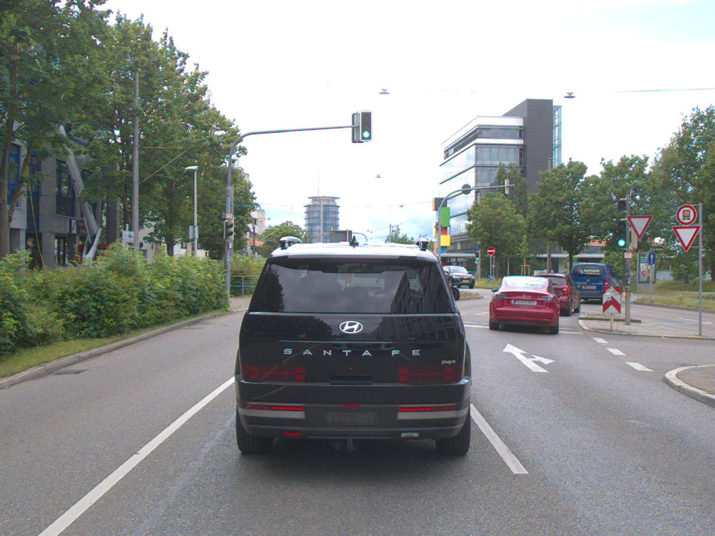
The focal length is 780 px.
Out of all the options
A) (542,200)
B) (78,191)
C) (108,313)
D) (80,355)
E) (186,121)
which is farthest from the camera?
(542,200)

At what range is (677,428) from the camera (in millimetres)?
7655

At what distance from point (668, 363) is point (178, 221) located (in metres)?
39.3

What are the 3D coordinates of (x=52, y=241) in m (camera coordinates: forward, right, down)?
(40.88, -15.77, -1.30)

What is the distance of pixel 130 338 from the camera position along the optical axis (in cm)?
1667

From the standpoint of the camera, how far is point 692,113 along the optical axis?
6301 centimetres

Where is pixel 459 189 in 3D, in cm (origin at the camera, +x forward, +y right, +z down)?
(4631, 601, -444)

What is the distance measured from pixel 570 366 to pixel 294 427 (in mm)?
8121

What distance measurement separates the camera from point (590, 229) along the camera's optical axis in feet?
209

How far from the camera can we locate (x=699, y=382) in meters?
10.3

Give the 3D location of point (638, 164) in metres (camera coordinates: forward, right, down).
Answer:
(57.63, 20.84, -7.32)

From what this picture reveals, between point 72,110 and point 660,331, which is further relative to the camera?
point 72,110

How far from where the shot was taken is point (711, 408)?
891 centimetres

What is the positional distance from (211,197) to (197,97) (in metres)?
11.7

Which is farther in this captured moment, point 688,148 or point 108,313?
point 688,148

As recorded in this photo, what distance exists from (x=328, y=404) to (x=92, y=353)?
999cm

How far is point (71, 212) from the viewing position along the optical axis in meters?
43.7

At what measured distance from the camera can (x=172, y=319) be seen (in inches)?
801

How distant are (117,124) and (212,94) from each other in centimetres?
1023

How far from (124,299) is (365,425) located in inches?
476

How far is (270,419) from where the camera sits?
5.41 meters

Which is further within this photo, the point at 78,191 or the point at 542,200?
the point at 542,200

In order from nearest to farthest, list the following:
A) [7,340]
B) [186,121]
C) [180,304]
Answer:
[7,340] < [180,304] < [186,121]
